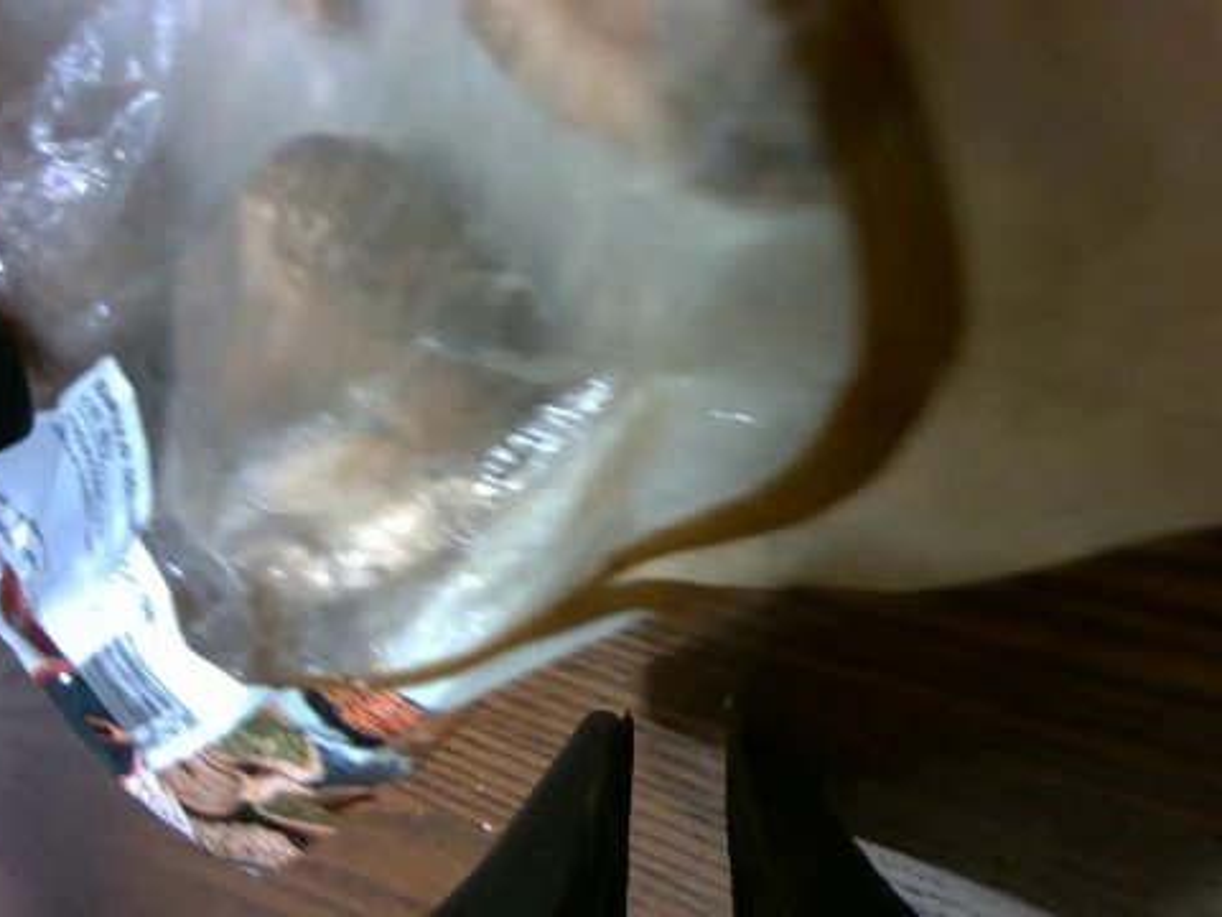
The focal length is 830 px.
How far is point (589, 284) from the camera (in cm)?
7.9
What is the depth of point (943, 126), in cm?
6.5
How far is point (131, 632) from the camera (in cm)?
11.0
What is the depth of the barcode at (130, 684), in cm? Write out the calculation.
True size ≈ 1.6 cm
Endpoints: (102, 649), (173, 739)
Size in pixels = √((173 - 102)² + (739 - 649)²) = 115 px
Distance from the camera = focal length · true size / size in pixels = 830 · 1.6 / 115 = 11.5 cm
